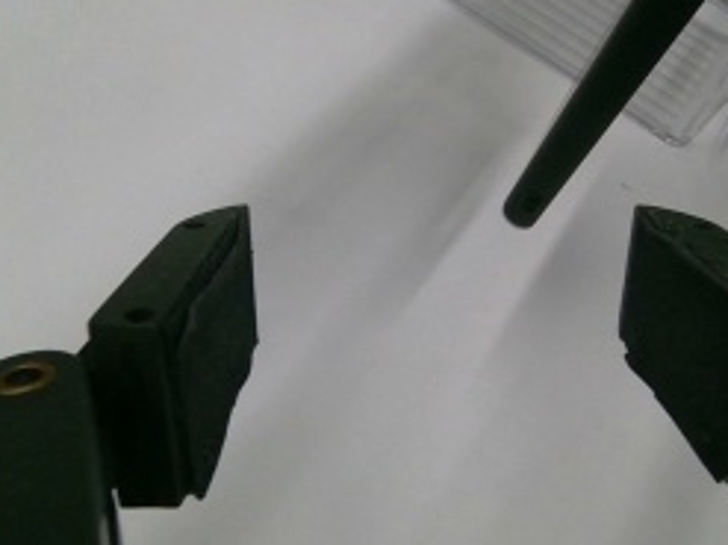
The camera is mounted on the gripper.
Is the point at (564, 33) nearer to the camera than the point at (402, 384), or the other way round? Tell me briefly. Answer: The point at (402, 384).
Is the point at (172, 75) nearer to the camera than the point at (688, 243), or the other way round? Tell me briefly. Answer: The point at (688, 243).
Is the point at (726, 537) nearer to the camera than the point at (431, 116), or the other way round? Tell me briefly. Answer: The point at (726, 537).
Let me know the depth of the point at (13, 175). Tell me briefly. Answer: 0.249m from the camera.
